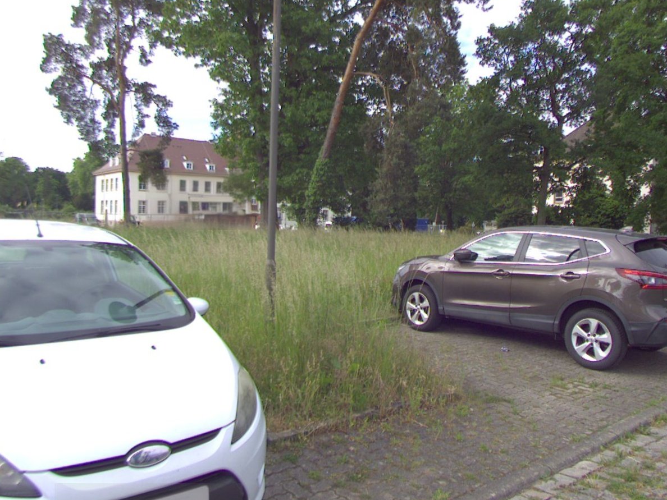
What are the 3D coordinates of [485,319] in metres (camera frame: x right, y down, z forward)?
(2.09, 0.92, 7.61)

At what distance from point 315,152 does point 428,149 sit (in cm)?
2750

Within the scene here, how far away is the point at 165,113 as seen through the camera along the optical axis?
44818mm

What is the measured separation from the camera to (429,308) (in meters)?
8.31

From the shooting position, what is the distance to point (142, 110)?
151ft

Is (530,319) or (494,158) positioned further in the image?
(494,158)

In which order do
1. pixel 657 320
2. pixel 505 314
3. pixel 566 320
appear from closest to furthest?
pixel 657 320, pixel 566 320, pixel 505 314

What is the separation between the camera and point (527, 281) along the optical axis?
6954 mm

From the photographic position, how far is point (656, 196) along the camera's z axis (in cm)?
4136

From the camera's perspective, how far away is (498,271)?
23.7ft

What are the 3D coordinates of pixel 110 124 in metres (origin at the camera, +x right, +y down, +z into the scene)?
(-18.16, -9.91, 45.75)

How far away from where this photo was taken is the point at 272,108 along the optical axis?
554 centimetres

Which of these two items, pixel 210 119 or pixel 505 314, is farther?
pixel 210 119

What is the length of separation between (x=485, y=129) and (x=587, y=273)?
29.9 meters

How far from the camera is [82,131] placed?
43.9m

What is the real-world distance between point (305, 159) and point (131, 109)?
64.1 ft

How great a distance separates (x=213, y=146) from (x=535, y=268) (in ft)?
99.6

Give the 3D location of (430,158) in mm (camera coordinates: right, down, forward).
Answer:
(11486, -10308, 64703)

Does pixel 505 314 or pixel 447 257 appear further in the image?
pixel 447 257

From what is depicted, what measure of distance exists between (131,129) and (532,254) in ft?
142

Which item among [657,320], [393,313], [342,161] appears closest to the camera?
[657,320]

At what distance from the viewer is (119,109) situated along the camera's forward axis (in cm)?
4333

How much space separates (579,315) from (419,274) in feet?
8.06
